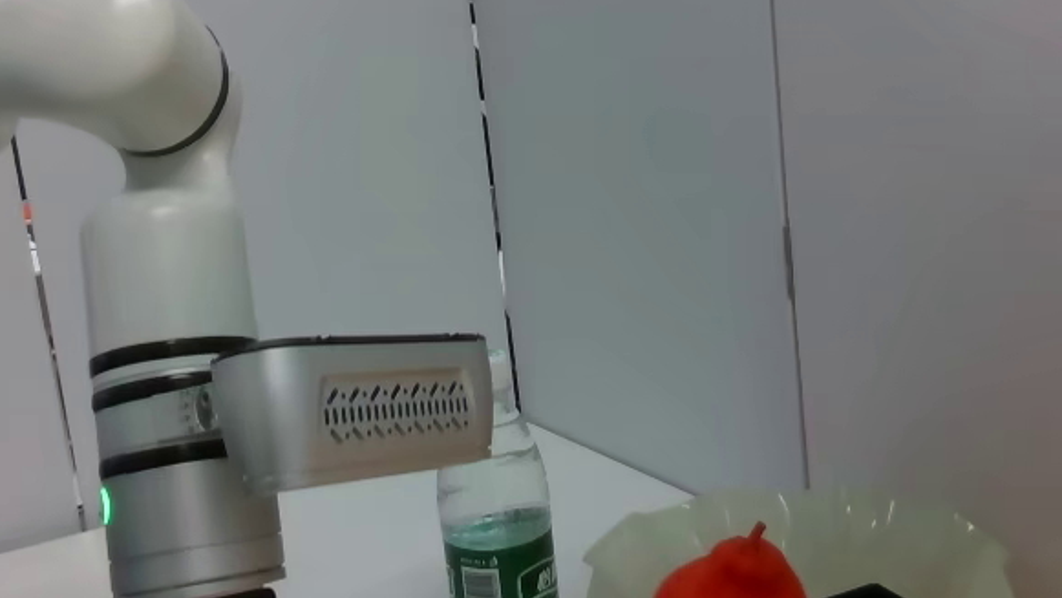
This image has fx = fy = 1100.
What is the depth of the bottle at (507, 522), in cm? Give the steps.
Real size ≈ 5.6 cm
Opposite edges: (443, 530), (548, 517)
Apparent size = √((548 - 443)² + (530 - 517)²) = 106 px
Distance from the camera = focal length × real size / apparent size = 1100 × 5.6 / 106 = 58.1 cm
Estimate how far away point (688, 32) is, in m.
0.75
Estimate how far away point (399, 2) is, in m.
1.00
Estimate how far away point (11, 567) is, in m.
0.85
